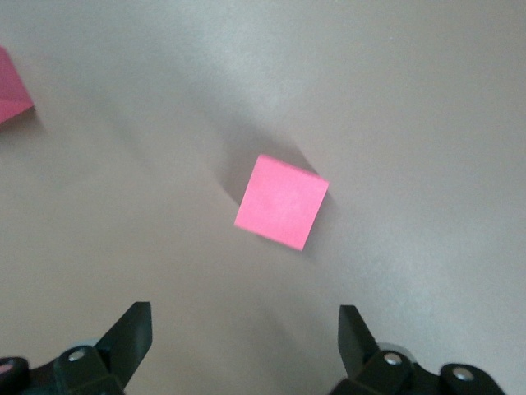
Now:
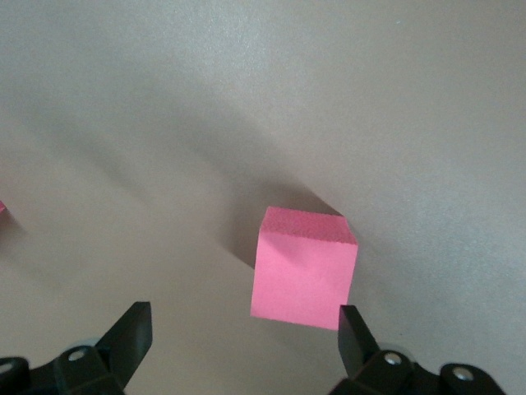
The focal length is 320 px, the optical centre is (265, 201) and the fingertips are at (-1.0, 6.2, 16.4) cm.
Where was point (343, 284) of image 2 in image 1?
[311, 210]
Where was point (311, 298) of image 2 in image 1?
[286, 218]
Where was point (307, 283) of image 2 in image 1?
[284, 206]
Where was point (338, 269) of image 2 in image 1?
[309, 199]
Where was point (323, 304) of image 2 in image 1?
[294, 224]
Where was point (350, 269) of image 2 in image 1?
[319, 201]
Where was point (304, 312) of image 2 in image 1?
[277, 228]
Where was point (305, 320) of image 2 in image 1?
[277, 235]
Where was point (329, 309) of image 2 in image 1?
[298, 229]
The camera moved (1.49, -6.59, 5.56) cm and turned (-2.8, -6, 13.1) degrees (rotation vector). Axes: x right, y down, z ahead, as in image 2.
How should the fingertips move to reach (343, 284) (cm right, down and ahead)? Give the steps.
In image 1: (311, 210)
Lens distortion: small
Corrected for the turn = (311, 210) rotated by (2.8, 6, -13.1) degrees = (345, 180)
Disparity in y = 180 − 284 = -104 px
Pixels from centre = 180 − 201 = -21 px
Depth = (focal length × move down − pixels from centre × move ahead) ÷ disparity = (320 × (-6.59) − (-21) × 5.56) ÷ (-104) = (-2108.8 − (-116.76)) ÷ (-104) = -1992.04 ÷ (-104) = 19.2 cm
Right of the camera = (x − centre x) × depth ÷ focal length = (343 − 265) × 19.2 ÷ 320 = 4.7 cm
Down from the camera = (y − centre y) × depth ÷ focal length = (284 − 201) × 19.2 ÷ 320 = 5.0 cm
From the fingertips = (right, down, depth) − fingertips = (4.7, 5.0, 19.2) − (-1.0, 6.2, 16.4) = (5.7, -1.2, 2.8) cm
Between the fingers? no
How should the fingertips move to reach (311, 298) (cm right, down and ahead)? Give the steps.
In image 1: (286, 218)
Lens distortion: small
Corrected for the turn = (286, 218) rotated by (2.8, 6, -13.1) degrees = (321, 193)
Disparity in y = 193 − 298 = -105 px
Pixels from centre = 193 − 201 = -8 px
Depth = (focal length × move down − pixels from centre × move ahead) ÷ disparity = (320 × (-6.59) − (-8) × 5.56) ÷ (-105) = (-2108.8 − (-44.48)) ÷ (-105) = -2064.32 ÷ (-105) = 19.7 cm
Right of the camera = (x − centre x) × depth ÷ focal length = (311 − 265) × 19.7 ÷ 320 = 2.8 cm
Down from the camera = (y − centre y) × depth ÷ focal length = (298 − 201) × 19.7 ÷ 320 = 6.0 cm
From the fingertips = (right, down, depth) − fingertips = (2.8, 6.0, 19.7) − (-1.0, 6.2, 16.4) = (3.8, -0.2, 3.3) cm
Between the fingers? no
